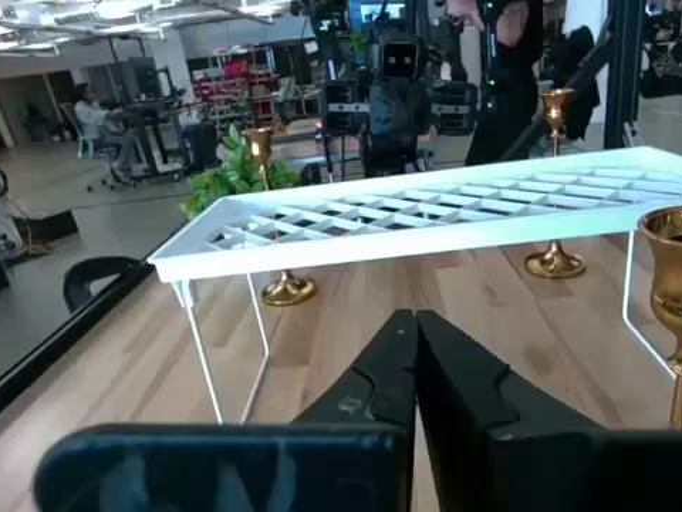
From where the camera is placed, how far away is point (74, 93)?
4.11 meters

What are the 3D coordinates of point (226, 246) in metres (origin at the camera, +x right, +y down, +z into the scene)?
(-0.073, -0.006, 0.303)

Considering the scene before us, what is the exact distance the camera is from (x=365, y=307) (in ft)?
1.65

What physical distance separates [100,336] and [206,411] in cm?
23.9

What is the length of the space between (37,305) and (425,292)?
3.33 meters

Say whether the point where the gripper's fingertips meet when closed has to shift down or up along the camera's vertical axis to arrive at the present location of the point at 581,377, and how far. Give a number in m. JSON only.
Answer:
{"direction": "down", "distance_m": 0.073}

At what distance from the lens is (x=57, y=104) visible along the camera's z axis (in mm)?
4136

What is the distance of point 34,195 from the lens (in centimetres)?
403.2

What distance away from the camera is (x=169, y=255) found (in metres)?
0.28

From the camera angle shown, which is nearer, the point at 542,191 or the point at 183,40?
the point at 542,191

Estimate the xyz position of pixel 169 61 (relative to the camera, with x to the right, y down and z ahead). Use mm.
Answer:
(-1423, -1622, 3954)

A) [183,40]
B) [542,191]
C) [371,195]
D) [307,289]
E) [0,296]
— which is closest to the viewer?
[542,191]

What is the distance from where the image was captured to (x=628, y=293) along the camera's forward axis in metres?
0.43

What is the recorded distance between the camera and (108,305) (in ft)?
2.05

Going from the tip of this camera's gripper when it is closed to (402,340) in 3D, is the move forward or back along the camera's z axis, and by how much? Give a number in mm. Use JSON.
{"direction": "back", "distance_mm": 21}

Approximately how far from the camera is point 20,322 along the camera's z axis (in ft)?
9.61

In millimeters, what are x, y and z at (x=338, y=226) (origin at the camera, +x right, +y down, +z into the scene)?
(-1, -20, 320)

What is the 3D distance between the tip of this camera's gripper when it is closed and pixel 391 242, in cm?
15.3

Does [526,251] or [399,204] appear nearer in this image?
[399,204]

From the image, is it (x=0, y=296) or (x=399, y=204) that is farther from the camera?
(x=0, y=296)

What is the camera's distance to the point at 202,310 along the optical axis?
0.57m

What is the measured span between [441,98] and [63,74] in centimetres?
445.7

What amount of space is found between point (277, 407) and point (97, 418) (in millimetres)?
162

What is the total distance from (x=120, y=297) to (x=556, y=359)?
0.56m

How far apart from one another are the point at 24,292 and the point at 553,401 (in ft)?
13.12

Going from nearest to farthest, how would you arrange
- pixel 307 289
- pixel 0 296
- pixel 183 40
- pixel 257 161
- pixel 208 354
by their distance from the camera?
pixel 208 354 → pixel 307 289 → pixel 257 161 → pixel 0 296 → pixel 183 40

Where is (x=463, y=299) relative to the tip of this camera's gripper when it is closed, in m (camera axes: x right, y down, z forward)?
(0.112, 0.026, 0.370)
